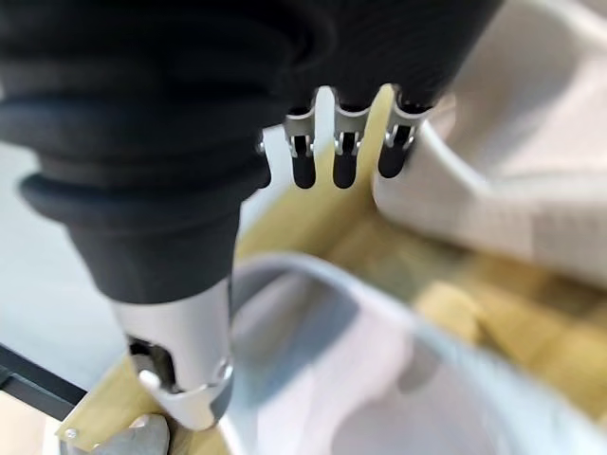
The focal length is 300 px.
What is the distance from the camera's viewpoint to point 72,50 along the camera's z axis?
0.130 feet

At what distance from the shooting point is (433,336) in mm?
100

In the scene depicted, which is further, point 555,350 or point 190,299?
point 555,350

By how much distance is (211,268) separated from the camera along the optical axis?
0.06 m

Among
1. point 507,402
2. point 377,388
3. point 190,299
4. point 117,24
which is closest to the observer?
point 117,24

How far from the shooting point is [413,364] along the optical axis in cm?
12.0

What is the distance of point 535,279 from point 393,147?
0.12 meters

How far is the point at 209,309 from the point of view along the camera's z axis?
6.6cm

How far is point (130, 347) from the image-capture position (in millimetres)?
67

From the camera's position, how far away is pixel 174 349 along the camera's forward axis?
6.7 cm

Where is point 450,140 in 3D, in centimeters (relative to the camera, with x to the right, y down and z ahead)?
(9.8, -6.2, 18.0)

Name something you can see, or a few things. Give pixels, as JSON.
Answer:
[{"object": "pale grey foam slipper", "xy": [360, 380]}]

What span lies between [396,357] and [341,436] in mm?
41

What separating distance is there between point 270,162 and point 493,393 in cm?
19.6

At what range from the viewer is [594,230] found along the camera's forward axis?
4.32 inches

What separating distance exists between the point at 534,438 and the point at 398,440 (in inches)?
1.80

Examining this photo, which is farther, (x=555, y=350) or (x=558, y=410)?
(x=555, y=350)

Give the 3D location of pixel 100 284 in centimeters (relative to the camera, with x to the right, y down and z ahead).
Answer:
(-3.9, 0.9, 6.1)
